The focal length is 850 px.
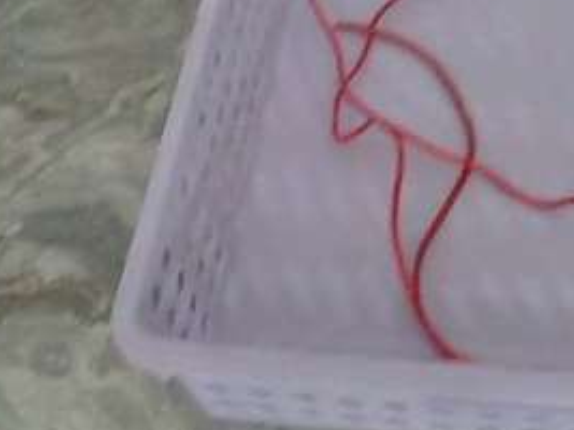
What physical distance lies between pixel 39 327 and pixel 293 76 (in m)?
0.161

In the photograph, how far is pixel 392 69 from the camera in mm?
396

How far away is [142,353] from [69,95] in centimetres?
21.3

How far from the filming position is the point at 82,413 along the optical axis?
324 millimetres

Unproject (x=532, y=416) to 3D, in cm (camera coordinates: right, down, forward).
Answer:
(7.5, 6.2, 25.4)

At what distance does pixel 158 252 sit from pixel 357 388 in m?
0.078

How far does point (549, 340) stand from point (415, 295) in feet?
0.173

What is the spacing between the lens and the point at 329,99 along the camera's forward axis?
39.1cm

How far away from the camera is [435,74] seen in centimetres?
39.1

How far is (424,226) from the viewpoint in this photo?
13.60 inches

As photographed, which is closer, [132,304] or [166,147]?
[132,304]

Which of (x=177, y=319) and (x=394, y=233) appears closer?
(x=177, y=319)

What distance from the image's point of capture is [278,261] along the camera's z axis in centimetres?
34.6

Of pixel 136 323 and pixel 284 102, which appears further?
pixel 284 102

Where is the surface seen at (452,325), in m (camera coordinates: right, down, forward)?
(0.064, 0.043, 0.320)

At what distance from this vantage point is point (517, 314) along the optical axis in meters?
0.319

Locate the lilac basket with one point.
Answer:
[532, 407]

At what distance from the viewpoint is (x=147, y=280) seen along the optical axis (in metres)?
0.259
